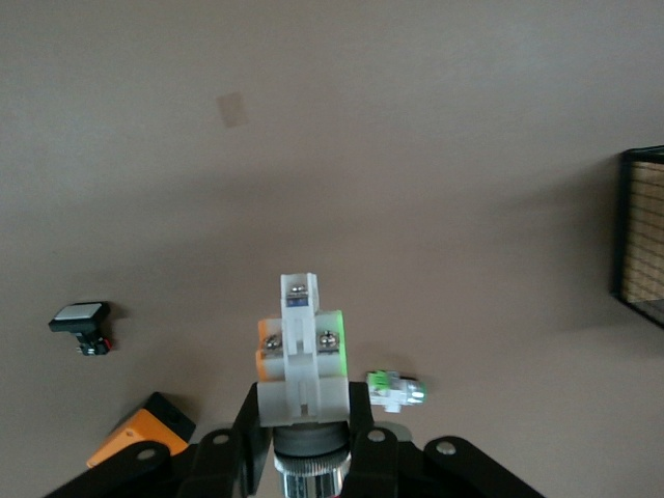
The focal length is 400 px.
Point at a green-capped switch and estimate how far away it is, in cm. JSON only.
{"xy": [395, 391], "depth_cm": 44.1}
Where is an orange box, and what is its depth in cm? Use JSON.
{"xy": [142, 430], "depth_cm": 44.0}
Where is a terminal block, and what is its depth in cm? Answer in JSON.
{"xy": [300, 353], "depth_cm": 13.9}
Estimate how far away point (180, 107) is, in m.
0.385
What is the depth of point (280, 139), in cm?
39.3
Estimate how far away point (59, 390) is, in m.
0.490
